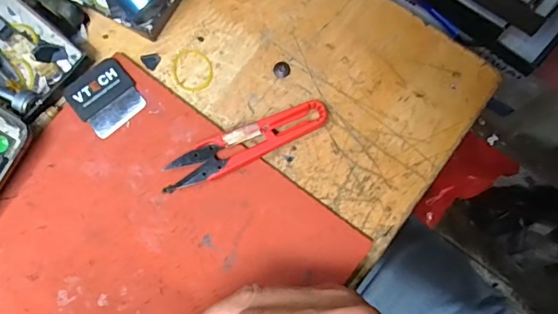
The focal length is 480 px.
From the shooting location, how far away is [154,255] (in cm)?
28.0

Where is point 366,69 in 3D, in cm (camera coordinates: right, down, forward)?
(5.6, -5.6, 30.7)

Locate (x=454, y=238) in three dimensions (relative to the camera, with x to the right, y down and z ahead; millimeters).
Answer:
(312, 144, 845)

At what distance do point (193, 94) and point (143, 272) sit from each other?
11.4 centimetres

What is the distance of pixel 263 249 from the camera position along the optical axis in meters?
0.280

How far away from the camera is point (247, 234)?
282 millimetres

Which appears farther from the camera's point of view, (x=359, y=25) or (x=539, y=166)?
(x=539, y=166)

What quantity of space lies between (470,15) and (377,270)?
26.3cm

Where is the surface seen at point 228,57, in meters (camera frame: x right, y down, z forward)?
(-0.033, -0.065, 0.312)

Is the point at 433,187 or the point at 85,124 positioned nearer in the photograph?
the point at 85,124

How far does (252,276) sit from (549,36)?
0.815 ft

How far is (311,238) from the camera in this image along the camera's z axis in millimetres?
280

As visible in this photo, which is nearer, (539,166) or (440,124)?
(440,124)

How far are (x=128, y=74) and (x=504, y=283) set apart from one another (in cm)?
75.7

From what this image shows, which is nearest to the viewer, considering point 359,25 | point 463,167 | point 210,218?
point 210,218

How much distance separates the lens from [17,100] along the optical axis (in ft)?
0.947

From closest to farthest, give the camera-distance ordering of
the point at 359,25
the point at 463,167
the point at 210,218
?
the point at 210,218, the point at 359,25, the point at 463,167

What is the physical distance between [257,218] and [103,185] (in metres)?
0.096

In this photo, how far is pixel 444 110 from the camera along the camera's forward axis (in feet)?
0.984

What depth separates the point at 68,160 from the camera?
294mm

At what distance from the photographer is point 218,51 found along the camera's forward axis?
0.313 meters

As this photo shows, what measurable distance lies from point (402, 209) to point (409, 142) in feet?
0.137

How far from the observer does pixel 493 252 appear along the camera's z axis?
2.709ft
